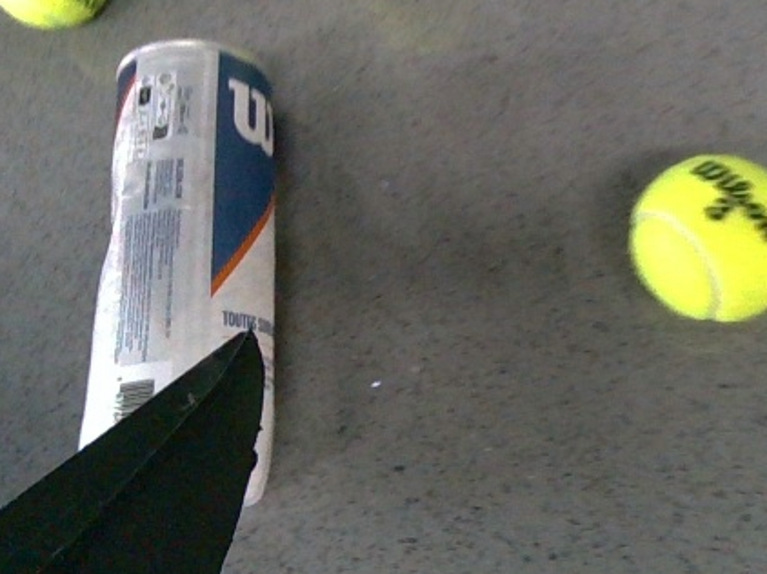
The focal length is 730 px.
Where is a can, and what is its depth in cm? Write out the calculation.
Position in the image: (189, 267)
Opposite edges: (103, 260), (273, 277)
Span in the image = √((273 - 103)² + (277 - 260)²) = 171 px
Actual span ≈ 7.1 cm
Depth = focal length × actual span / span in the image = 730 × 7.1 / 171 = 30.3 cm
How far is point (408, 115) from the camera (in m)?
0.392
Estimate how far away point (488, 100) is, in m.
0.386
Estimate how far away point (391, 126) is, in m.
0.391
